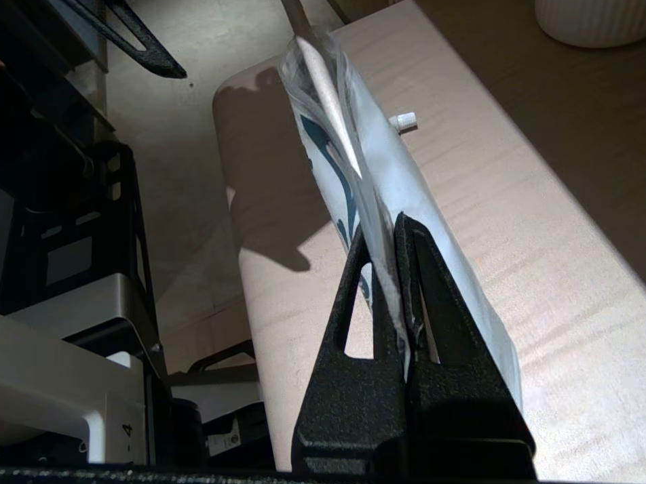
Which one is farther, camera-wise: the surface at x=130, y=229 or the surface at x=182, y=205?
surface at x=182, y=205
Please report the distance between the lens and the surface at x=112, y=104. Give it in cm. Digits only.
201.5
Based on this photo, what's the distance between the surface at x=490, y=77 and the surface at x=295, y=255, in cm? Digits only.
19.4
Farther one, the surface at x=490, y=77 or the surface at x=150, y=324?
surface at x=150, y=324
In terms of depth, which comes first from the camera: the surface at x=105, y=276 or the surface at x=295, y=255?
surface at x=295, y=255
